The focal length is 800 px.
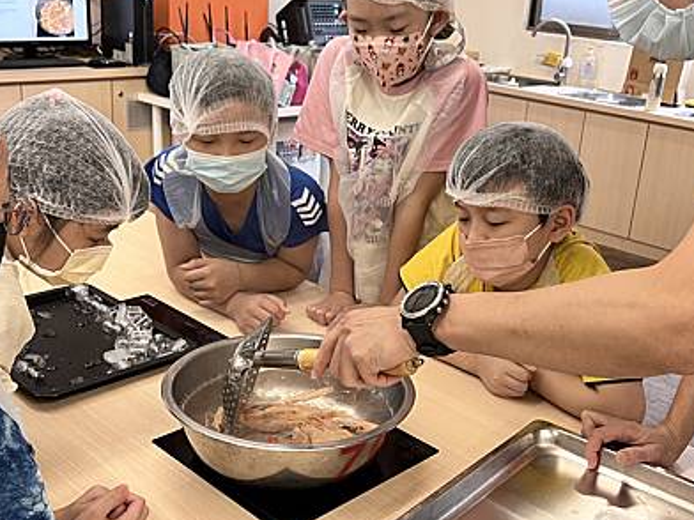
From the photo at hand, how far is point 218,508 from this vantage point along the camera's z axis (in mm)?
1011

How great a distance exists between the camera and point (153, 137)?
14.0 ft

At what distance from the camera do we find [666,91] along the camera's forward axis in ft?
15.1

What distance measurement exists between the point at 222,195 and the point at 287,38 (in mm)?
3053

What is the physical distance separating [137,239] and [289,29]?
2.87 metres

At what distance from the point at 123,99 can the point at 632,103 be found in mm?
2880

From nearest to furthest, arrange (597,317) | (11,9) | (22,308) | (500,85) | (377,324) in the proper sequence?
(597,317) → (377,324) → (22,308) → (11,9) → (500,85)

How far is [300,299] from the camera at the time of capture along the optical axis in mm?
1719

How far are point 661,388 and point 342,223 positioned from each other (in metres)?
1.96

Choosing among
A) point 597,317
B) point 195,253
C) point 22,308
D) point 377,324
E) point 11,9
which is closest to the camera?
point 597,317

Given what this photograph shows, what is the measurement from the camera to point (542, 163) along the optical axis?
4.61 ft

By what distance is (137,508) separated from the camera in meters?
0.96

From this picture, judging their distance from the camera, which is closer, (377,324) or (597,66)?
(377,324)

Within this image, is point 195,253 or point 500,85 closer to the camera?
point 195,253

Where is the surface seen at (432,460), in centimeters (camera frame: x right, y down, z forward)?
(12, 29, 113)

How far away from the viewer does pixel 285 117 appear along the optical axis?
11.8 feet

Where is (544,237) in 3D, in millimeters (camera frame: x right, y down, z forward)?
(360, -40, 1448)

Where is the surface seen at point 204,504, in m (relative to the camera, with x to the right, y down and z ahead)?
(-0.18, 0.31, 1.02)

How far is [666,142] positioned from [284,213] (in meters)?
3.13

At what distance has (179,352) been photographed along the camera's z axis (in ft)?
4.54

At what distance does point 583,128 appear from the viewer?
4565 mm

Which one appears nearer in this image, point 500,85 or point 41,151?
point 41,151

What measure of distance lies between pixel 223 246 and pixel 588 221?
3.47 m
